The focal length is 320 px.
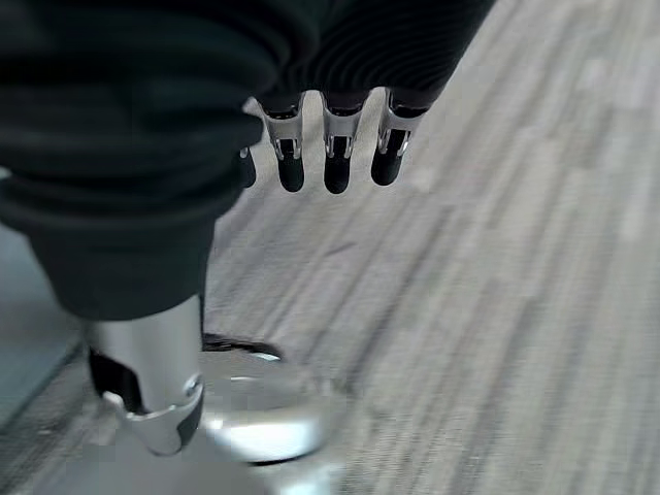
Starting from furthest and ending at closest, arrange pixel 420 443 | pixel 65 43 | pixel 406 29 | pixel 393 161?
pixel 420 443 > pixel 393 161 > pixel 406 29 > pixel 65 43

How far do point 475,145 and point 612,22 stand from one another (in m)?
0.54

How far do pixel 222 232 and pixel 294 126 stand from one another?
392mm

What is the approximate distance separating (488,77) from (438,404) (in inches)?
24.49

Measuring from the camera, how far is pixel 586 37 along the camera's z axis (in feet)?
2.31

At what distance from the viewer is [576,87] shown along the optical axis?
650 mm

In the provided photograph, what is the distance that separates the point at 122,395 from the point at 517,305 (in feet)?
1.77

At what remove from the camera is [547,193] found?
55.7cm

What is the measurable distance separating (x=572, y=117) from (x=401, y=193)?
1.277 ft

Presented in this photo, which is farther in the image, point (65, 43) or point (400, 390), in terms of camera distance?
point (400, 390)

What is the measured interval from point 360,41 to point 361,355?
0.42m

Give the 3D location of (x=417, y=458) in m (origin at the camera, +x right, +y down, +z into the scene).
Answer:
(0.130, 0.247, 0.410)

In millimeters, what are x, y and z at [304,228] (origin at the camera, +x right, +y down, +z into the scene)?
(-15, -53, 516)

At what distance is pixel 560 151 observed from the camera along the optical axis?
591 mm

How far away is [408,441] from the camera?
0.41 metres

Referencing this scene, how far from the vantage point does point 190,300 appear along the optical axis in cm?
6.5

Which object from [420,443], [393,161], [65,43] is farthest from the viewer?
[420,443]

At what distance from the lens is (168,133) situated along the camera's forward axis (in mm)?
46

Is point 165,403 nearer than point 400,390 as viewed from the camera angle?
Yes

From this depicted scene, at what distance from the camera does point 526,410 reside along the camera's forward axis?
1.430ft

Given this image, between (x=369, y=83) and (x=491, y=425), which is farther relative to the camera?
(x=491, y=425)

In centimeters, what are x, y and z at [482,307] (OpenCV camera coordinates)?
(24.8, 6.8, 48.1)

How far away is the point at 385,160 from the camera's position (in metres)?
0.16
